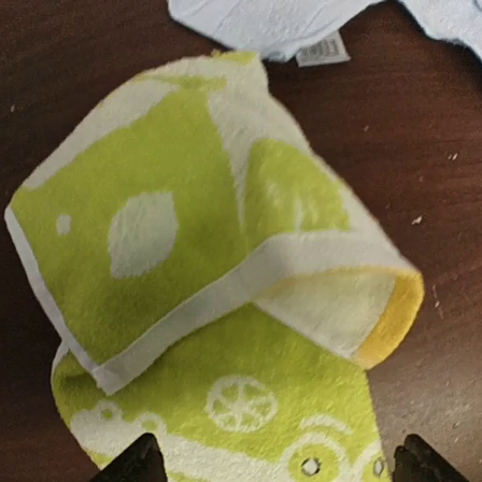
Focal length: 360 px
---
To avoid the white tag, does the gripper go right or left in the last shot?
Left
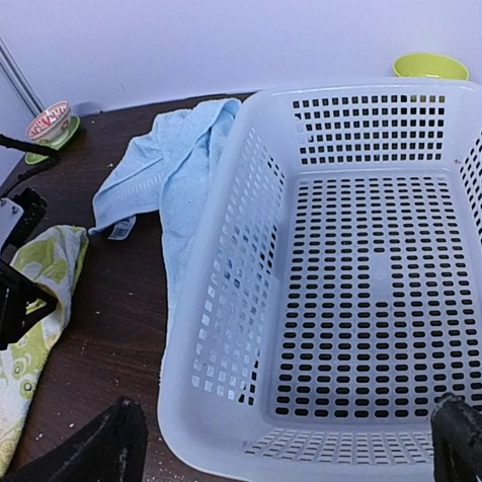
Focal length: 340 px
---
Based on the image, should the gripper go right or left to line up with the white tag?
Left
